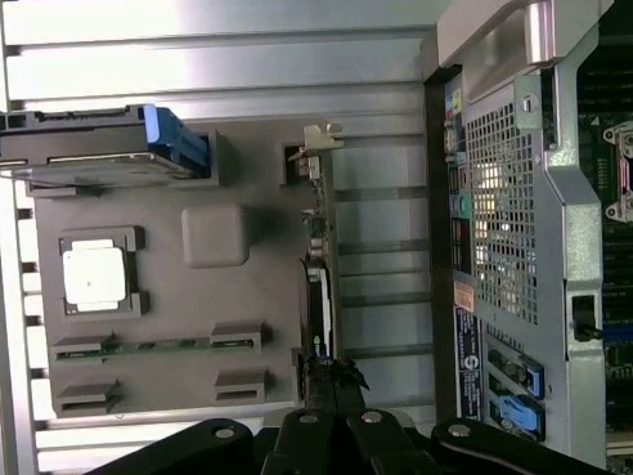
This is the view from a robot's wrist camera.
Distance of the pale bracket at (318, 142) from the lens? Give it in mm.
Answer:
251 millimeters
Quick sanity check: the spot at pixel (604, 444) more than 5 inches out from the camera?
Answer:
yes
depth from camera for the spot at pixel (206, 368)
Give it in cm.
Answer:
37 centimeters
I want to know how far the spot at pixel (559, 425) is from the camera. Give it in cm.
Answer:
23 centimeters
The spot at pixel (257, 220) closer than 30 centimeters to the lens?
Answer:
no
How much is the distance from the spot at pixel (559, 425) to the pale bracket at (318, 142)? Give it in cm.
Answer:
17 centimeters
